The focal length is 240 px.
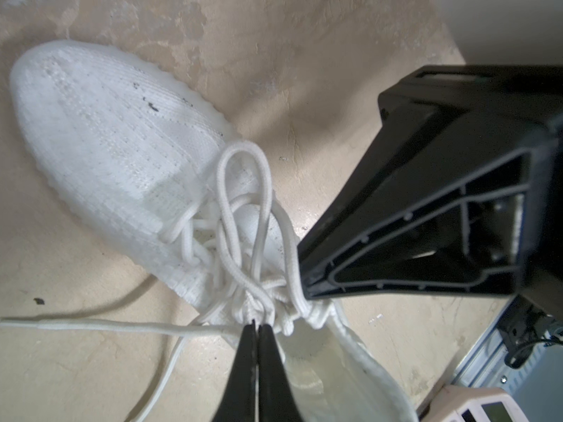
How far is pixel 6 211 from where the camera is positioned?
112mm

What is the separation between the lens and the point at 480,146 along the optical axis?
71 mm

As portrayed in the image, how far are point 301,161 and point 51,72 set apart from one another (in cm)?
14.5

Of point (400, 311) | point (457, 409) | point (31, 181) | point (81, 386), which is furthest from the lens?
point (457, 409)

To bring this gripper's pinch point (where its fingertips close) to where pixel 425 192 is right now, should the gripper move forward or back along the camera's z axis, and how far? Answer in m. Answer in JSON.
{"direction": "back", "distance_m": 0.019}

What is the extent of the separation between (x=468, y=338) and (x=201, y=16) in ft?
1.301

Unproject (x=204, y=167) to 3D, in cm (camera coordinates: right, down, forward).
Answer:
(-4.1, -2.2, 12.0)

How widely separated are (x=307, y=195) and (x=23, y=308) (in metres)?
0.189

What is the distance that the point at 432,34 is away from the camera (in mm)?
214

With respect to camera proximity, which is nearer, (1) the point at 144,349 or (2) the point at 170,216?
(2) the point at 170,216

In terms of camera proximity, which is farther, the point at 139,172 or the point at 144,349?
the point at 144,349

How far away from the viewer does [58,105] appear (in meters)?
0.094

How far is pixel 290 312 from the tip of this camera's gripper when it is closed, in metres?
0.022

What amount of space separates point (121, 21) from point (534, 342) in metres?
0.511

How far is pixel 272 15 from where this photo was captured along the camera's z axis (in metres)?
0.155

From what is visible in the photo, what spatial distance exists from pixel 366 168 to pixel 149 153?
0.102m

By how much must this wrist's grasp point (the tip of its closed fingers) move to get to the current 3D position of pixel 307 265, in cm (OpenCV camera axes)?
(2.0, -2.8, 0.0)

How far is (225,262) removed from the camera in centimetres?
10.3

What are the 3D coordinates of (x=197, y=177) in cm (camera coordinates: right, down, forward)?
(-4.4, -1.7, 11.9)

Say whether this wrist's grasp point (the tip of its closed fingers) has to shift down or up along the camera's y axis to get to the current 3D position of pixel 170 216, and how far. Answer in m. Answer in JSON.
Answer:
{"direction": "up", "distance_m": 0.046}

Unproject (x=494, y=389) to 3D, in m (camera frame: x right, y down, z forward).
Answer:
(0.220, 0.173, 0.276)

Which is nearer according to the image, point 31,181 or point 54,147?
point 54,147

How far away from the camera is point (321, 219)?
0.099m

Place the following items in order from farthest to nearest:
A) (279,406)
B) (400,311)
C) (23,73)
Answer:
1. (400,311)
2. (23,73)
3. (279,406)

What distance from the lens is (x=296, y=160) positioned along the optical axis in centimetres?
17.8

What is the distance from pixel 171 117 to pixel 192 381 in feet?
0.559

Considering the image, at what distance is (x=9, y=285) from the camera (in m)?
0.117
